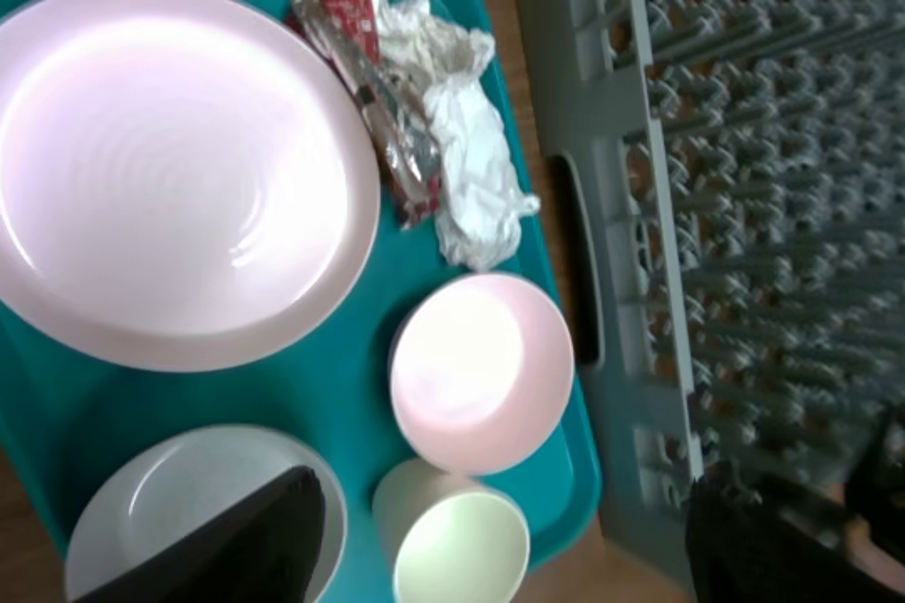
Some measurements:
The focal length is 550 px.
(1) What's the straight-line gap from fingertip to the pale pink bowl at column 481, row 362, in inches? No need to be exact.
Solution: 11 in
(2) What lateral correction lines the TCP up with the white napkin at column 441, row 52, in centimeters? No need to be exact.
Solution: 4 cm to the left
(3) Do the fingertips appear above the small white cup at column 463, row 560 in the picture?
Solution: yes
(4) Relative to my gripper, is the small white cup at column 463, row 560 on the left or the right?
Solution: left
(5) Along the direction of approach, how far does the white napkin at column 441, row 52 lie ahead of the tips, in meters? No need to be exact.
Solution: 0.28 m
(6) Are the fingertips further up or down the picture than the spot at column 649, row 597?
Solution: up
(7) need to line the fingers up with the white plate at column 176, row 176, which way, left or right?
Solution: left
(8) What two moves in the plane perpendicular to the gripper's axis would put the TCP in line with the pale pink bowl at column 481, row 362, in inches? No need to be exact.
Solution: 1 in to the left; 5 in down
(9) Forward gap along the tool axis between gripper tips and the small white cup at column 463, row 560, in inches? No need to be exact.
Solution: 6 in
